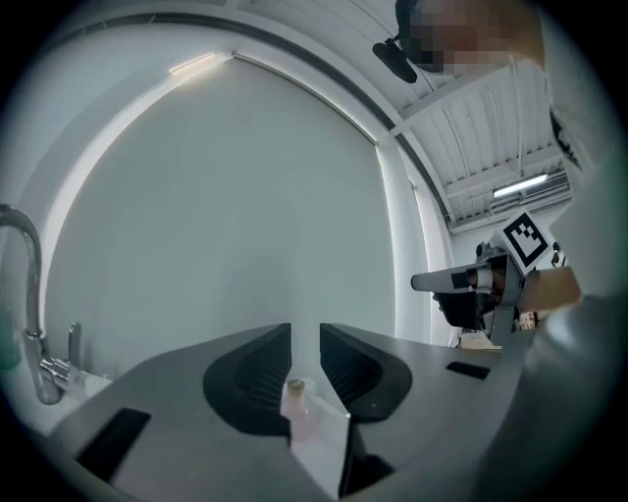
Q1. Compute the depth of point (x=281, y=225) in camera coordinates. Roughly is fine.
A1. 49 cm

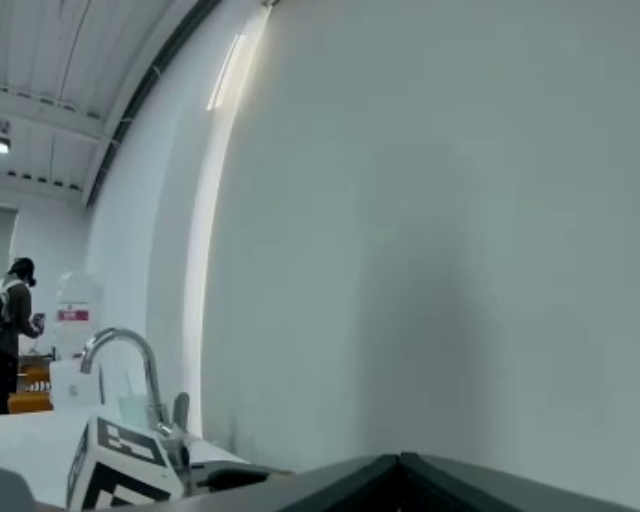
Q2. Compute the depth of point (x=438, y=210) in camera coordinates. Roughly is fine.
A2. 41 cm

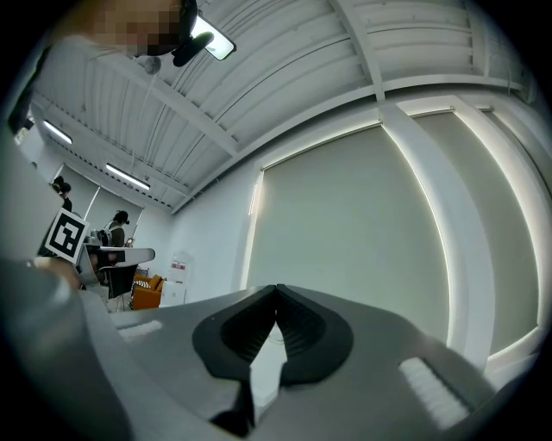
Q3. Compute the depth of point (x=318, y=188) in camera coordinates. Roughly is fine.
A3. 115 cm

